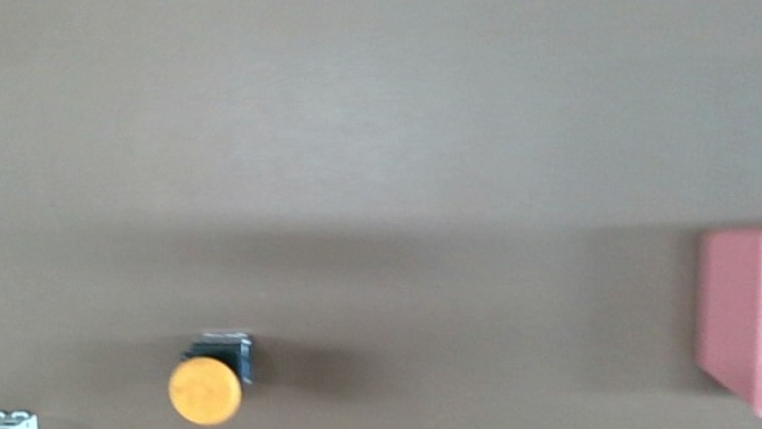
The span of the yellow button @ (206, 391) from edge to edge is 0.041 meters.
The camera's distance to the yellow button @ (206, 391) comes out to 0.354 meters.
